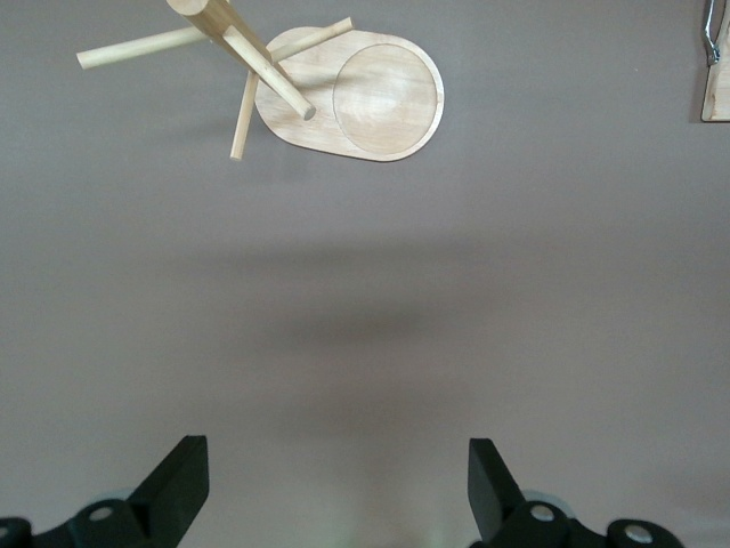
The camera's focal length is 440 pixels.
Which is farther out, pixel (380, 78) or pixel (565, 440)? Pixel (565, 440)
Compute the norm of the vector from pixel (41, 371) to pixel (565, 440). No need to be exact. 73 cm
Pixel (41, 371) vs pixel (337, 77): is the first one nearer the camera? Reply YES or NO. NO
